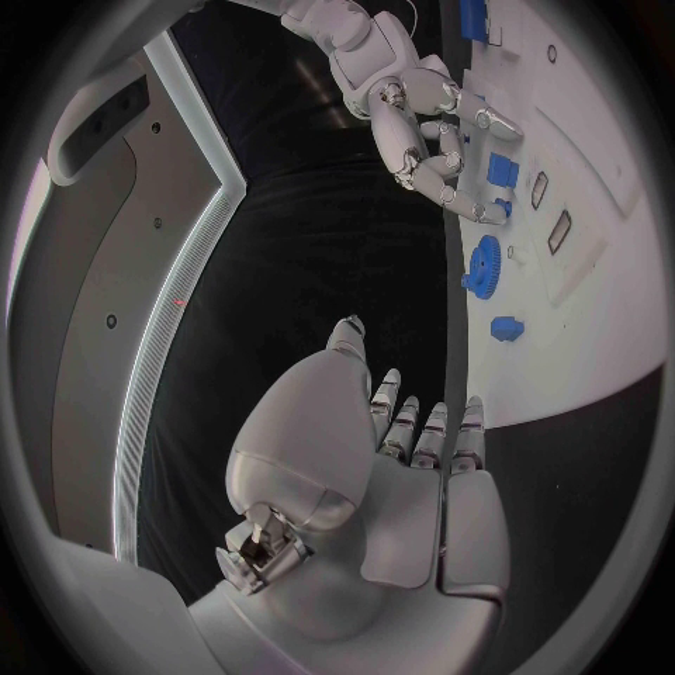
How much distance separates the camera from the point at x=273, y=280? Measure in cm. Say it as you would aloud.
Eighty-seven centimetres.
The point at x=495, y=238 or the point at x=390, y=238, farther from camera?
The point at x=390, y=238.
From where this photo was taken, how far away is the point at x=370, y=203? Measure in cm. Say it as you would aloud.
Eighty-six centimetres.
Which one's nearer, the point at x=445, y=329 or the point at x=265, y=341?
The point at x=445, y=329.
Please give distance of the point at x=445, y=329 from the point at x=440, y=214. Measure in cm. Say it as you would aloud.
Forty-eight centimetres.
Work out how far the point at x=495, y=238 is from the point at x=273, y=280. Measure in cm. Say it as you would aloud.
Eighty-eight centimetres.
